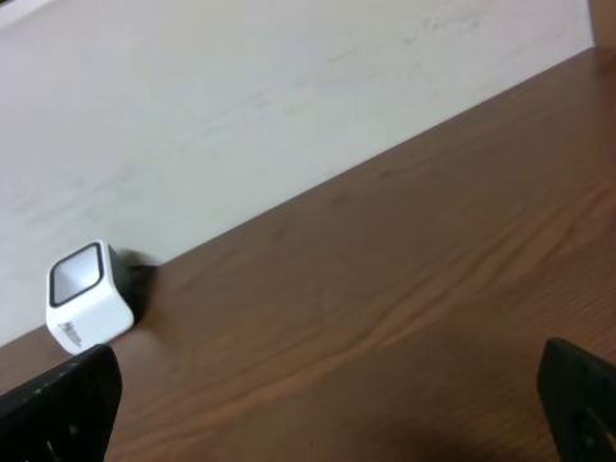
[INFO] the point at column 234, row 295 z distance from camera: 46.8cm
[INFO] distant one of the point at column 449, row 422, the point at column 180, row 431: the point at column 180, row 431
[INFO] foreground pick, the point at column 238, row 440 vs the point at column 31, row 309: the point at column 238, row 440
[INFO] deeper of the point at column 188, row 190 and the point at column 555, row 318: the point at column 188, row 190
